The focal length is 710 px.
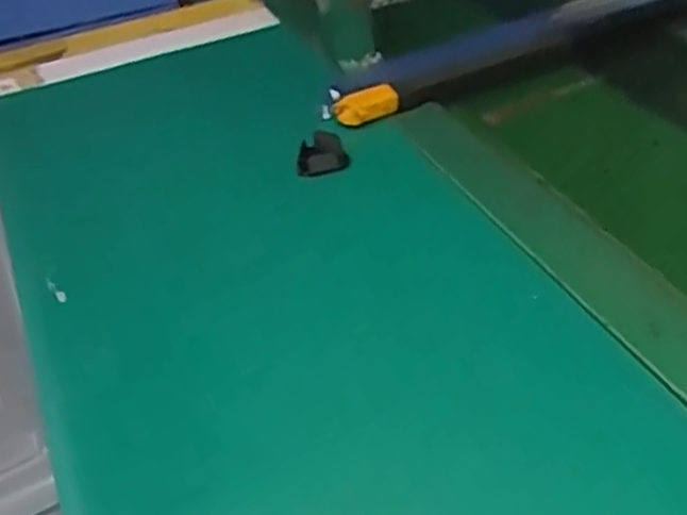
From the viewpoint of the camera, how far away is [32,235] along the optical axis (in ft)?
3.450

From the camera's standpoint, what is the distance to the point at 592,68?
2.048 feet

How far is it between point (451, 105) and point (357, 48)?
0.120 m

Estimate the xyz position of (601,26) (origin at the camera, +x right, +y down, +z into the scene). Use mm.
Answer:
(232, -208, 639)

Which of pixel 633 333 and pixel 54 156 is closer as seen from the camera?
pixel 633 333

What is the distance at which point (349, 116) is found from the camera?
573mm

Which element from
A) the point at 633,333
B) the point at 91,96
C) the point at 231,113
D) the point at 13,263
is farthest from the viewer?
the point at 13,263

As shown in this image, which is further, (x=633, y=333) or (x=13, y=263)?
(x=13, y=263)

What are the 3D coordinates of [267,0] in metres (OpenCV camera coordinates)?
(-0.089, -0.300, 0.829)

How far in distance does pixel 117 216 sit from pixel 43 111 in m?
0.328

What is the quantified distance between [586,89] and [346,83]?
0.210 metres

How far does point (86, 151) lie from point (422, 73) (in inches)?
18.17

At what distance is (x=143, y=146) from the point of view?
0.904m

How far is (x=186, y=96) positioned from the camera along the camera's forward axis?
32.87 inches

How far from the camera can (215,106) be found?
0.831m

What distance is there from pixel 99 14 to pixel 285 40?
0.195 metres

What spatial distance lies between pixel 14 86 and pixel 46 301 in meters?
0.599

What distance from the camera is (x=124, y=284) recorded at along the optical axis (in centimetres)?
112.7

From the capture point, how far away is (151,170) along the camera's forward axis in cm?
97.5

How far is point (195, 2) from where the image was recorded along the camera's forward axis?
789 millimetres

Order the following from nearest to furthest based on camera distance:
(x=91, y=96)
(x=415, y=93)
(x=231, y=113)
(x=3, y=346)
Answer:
(x=415, y=93), (x=91, y=96), (x=231, y=113), (x=3, y=346)

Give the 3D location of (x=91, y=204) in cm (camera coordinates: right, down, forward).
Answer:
(-35.6, -7.4, 100.4)

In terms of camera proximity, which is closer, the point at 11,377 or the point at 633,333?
the point at 633,333
